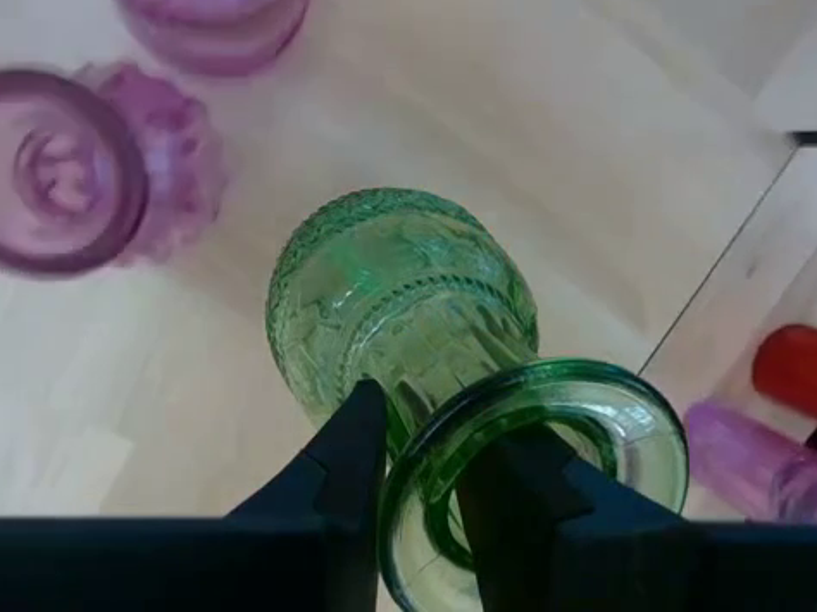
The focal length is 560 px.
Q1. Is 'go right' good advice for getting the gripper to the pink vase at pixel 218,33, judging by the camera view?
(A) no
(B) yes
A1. A

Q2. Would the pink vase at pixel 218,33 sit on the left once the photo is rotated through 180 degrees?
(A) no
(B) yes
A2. A

